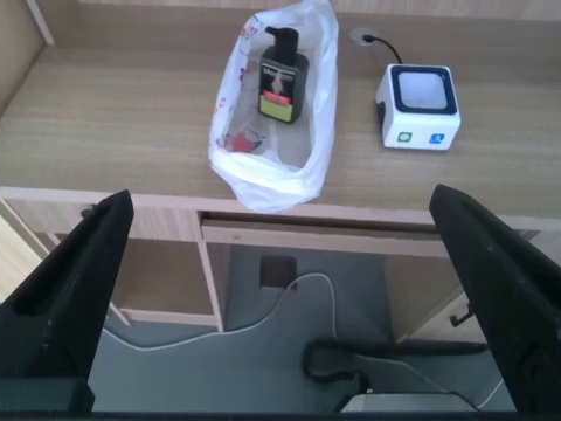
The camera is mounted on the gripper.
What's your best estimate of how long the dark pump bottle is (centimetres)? around 12.8 centimeters
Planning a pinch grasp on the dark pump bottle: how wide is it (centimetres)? around 6.2 centimeters
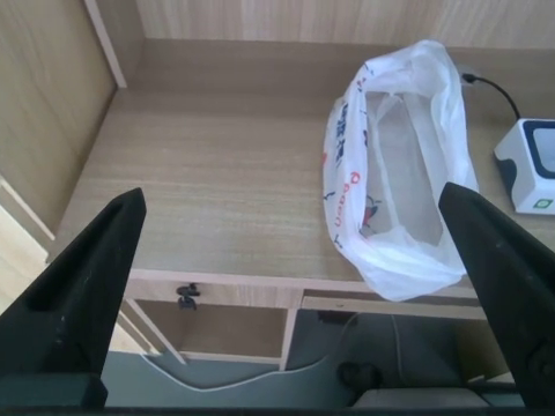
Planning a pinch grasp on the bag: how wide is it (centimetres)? around 16.8 centimeters
